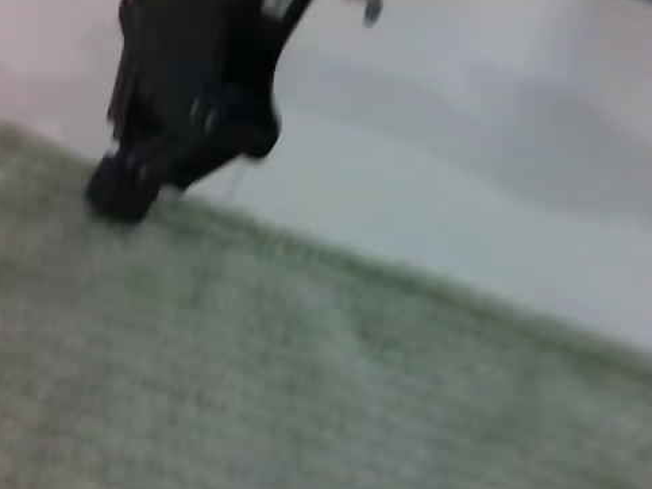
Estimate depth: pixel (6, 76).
37.6 centimeters, roughly.
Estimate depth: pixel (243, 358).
27.9 centimeters, roughly.
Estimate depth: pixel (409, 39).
49.1 centimeters, roughly.
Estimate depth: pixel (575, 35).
54.4 centimeters, roughly.
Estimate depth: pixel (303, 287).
30.9 centimeters, roughly.
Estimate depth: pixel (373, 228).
35.4 centimeters, roughly.
